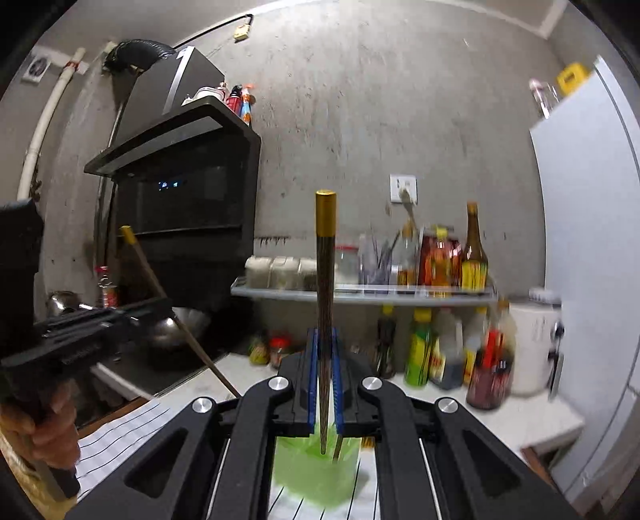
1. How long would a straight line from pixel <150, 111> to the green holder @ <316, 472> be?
About 1.144 metres, straight-line.
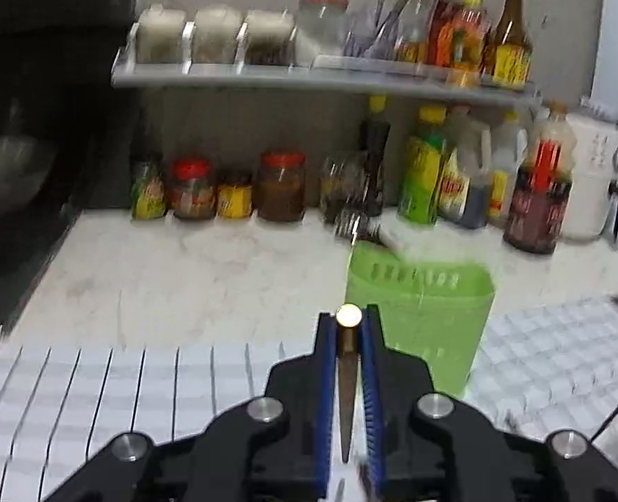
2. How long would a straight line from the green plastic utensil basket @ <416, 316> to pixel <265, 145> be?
About 0.542 metres, straight-line.
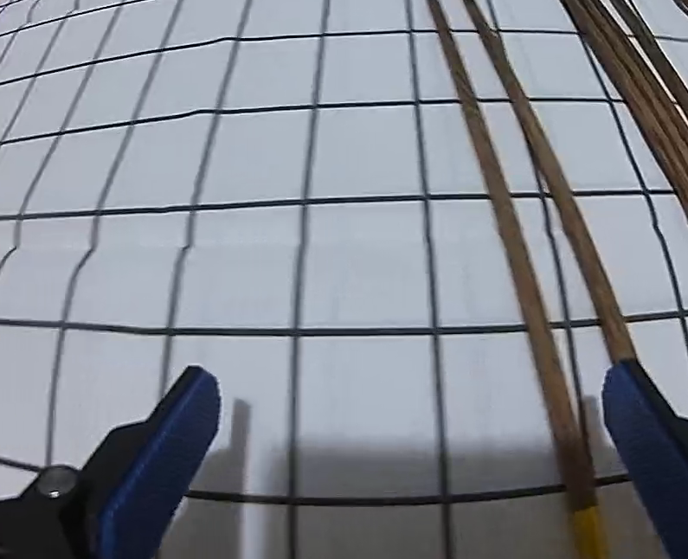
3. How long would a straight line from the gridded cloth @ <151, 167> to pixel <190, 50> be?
About 0.070 metres, straight-line.
